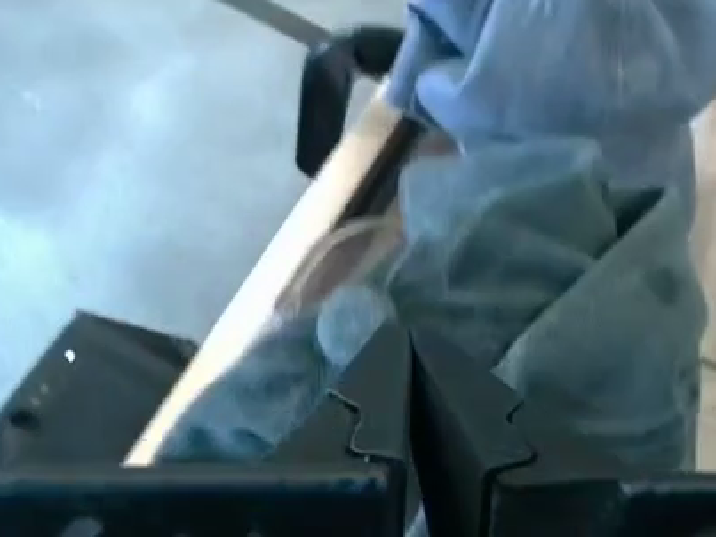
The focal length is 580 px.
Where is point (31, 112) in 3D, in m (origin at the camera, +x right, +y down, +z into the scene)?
(-0.748, -0.356, 1.308)

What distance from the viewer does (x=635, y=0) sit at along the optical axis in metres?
0.20

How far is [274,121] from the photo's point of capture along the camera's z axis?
1.36m

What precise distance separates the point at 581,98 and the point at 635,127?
3.1cm

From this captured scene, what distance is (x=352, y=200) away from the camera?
1.042 feet

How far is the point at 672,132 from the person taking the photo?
8.75 inches

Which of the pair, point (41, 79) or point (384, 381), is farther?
point (41, 79)

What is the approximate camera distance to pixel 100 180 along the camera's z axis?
49.77 inches

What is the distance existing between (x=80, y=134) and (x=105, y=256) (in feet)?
1.04

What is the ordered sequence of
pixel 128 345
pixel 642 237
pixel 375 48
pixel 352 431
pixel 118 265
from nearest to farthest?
pixel 352 431 < pixel 642 237 < pixel 375 48 < pixel 128 345 < pixel 118 265

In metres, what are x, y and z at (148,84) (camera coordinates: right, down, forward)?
(-0.504, -0.443, 1.374)

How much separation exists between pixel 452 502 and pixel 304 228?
24.7 cm

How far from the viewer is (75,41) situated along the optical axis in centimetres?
139.7

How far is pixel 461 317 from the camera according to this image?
0.12m

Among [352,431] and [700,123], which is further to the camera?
[700,123]

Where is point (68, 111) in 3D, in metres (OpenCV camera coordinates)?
(-0.669, -0.364, 1.322)

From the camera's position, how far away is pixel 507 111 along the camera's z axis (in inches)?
7.83

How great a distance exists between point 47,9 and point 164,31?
0.29m

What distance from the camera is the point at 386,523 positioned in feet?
0.12

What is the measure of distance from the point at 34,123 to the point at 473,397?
1.48 meters

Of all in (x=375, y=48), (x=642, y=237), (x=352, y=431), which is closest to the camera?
(x=352, y=431)

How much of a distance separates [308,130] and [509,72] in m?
0.23
